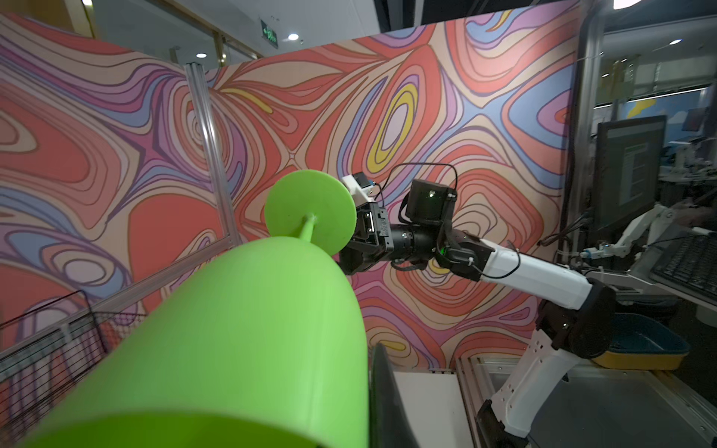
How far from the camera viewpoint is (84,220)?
1.632 feet

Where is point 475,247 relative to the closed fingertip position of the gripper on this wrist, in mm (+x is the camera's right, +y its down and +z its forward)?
(183, -11, 303)

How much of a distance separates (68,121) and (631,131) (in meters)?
1.147

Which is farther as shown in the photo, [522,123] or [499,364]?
[499,364]

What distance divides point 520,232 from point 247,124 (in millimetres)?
858

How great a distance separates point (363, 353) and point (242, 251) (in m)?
0.047

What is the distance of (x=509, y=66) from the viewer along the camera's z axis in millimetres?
618

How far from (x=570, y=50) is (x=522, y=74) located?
0.111 metres

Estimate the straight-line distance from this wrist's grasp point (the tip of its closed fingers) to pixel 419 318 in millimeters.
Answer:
799

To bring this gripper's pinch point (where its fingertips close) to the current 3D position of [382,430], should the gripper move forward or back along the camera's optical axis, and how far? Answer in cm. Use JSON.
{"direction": "back", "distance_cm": 3.4}

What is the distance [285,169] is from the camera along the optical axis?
2.528 feet

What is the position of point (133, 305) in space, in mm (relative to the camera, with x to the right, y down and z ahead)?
(-518, 182, 569)

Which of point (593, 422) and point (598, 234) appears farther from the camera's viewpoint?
point (593, 422)

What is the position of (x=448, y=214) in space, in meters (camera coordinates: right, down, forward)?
(0.138, -0.009, 0.395)

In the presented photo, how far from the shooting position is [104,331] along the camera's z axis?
51.3cm

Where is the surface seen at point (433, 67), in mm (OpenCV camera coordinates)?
(183, -363, 634)

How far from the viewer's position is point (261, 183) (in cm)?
80.0

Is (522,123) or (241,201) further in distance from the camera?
(241,201)

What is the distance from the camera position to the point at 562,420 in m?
0.633

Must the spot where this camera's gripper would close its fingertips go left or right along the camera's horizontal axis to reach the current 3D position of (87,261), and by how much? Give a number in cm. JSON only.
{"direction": "left", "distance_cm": 54.4}

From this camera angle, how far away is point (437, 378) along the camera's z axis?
785 mm

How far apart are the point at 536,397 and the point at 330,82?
79.9cm

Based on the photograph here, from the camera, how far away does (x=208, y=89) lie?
2.468 ft

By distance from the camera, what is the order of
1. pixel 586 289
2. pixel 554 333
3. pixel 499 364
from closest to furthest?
pixel 586 289, pixel 554 333, pixel 499 364

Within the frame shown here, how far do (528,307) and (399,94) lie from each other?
2.312 ft

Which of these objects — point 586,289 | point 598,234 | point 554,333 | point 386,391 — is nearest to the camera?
point 386,391

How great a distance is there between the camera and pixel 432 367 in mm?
873
